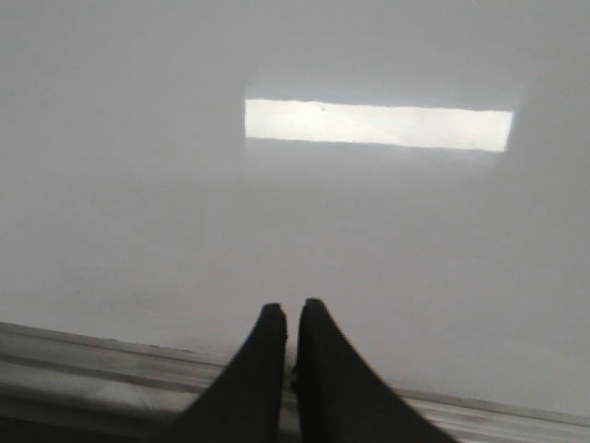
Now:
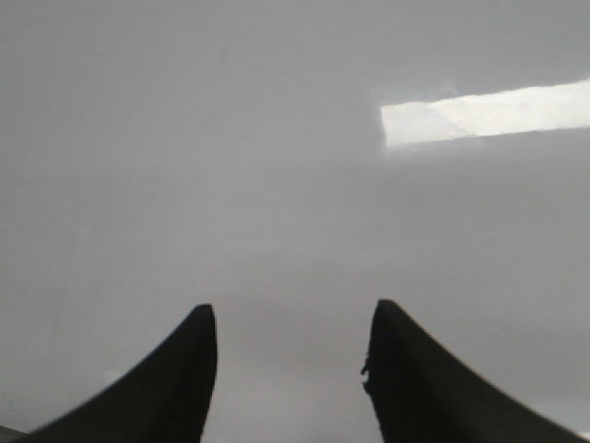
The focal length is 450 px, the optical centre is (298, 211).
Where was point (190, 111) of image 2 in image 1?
out of view
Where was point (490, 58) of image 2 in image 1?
out of view
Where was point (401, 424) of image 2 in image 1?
on the gripper
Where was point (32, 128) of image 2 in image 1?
out of view
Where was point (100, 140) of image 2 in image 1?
out of view
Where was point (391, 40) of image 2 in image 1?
out of view
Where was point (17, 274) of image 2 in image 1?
out of view
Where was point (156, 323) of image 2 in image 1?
out of view
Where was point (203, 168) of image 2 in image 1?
out of view
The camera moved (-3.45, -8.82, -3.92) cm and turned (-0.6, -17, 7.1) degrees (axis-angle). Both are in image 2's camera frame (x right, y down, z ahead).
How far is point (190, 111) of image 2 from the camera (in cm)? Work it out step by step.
In image 1: out of view, so can't triangulate
Depth ≈ 28.0 cm
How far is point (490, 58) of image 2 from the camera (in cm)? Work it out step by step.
In image 1: out of view, so can't triangulate
Depth ≈ 22.6 cm
